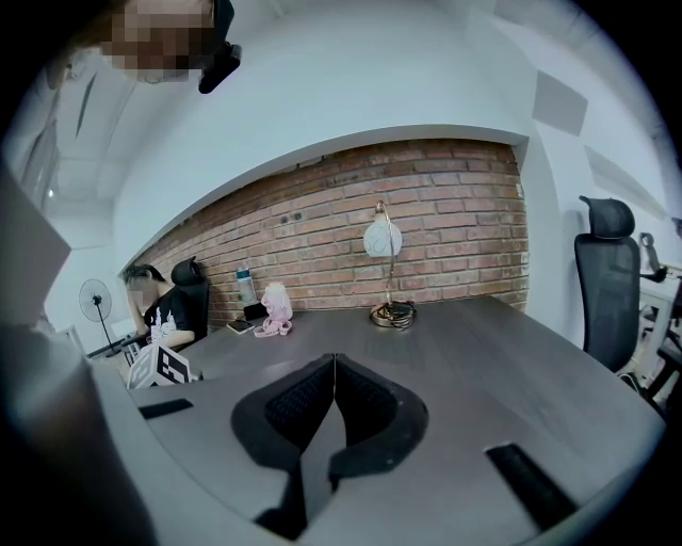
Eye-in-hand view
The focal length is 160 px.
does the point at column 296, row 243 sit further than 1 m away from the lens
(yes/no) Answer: No
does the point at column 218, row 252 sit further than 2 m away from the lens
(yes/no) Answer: No
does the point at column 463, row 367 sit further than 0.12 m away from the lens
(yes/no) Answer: Yes
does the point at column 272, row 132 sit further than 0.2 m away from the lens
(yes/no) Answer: Yes
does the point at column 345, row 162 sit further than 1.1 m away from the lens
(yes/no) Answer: No
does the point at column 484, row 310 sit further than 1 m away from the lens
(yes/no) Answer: No
